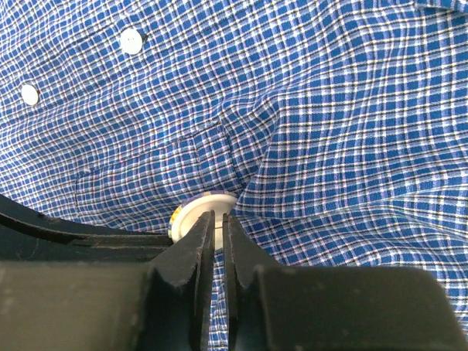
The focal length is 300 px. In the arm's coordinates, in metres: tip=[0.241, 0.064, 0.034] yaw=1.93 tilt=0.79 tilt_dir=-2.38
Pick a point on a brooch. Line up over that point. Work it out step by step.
Brooch: at (196, 209)
Spot straight below the gripper: (216, 221)
Error right in the image ≈ -0.006 m
Error up in the image ≈ 0.007 m
Image right, in the arm's axes = (cos(yaw), sin(yaw)) = (cos(1.93), sin(1.93)) = (-0.352, 0.936)
Image up, in the arm's axes = (-sin(yaw), cos(yaw)) = (-0.936, -0.352)
Move = error right · image right + error up · image up = -0.006 · (-0.352, 0.936) + 0.007 · (-0.936, -0.352) = (-0.004, -0.008) m
Target = tip + move = (0.241, 0.064) + (-0.004, -0.008) = (0.237, 0.056) m
Length of the move = √((-0.004)² + (-0.008)²) = 0.009 m
Lined up before the move (within 0.02 m)? 0.009 < 0.02, so yes
